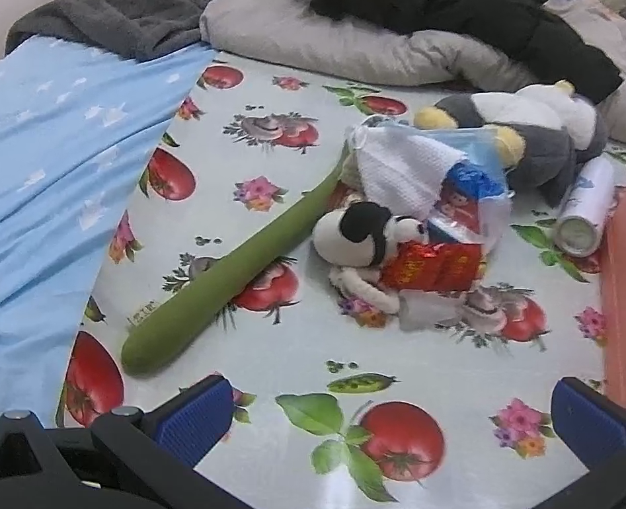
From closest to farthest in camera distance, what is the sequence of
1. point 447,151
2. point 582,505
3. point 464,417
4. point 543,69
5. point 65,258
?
point 582,505, point 464,417, point 65,258, point 447,151, point 543,69

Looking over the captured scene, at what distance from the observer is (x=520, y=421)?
0.371 meters

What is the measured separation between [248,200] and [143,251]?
139 mm

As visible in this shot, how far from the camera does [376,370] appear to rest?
398 mm

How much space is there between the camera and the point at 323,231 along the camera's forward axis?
44.0cm

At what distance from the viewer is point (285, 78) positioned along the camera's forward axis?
719 mm

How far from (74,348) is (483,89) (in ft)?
2.407

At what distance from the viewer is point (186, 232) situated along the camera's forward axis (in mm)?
482

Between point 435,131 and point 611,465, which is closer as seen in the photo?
point 611,465

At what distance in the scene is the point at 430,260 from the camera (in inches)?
17.01

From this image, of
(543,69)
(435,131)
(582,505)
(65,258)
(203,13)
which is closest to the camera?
(582,505)

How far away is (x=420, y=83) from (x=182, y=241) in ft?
1.625

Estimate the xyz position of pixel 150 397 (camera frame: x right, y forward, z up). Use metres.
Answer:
(-0.128, 0.355, -0.107)

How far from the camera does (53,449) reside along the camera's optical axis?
7.7cm

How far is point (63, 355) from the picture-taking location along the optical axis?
360 mm

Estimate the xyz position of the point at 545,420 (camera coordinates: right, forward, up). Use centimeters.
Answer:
(19.5, 37.2, -14.4)

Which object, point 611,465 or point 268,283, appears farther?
point 268,283

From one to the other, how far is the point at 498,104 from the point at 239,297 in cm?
39.9

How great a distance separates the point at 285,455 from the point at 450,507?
12.6 cm

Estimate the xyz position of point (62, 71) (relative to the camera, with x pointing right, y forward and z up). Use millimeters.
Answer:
(-421, 697, 294)

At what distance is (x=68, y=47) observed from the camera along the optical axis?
76.5 cm

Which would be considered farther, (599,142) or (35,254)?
(599,142)

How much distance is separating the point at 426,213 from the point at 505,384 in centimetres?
18.7
